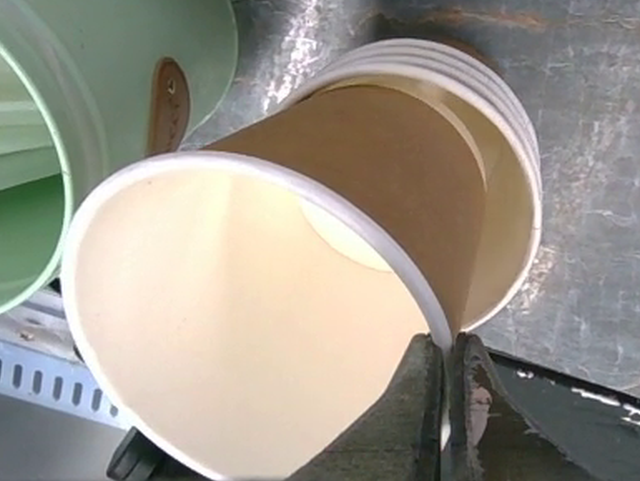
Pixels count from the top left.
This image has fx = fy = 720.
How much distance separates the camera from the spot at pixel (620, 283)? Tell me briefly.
0.351m, roughly.
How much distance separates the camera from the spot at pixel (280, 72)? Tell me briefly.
0.334m, roughly.
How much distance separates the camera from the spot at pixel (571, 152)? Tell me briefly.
0.325m, roughly.
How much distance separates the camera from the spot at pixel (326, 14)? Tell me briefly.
0.318m, roughly.
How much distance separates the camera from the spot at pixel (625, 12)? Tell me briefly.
0.292m, roughly.
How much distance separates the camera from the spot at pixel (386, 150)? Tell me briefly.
0.160m, roughly.
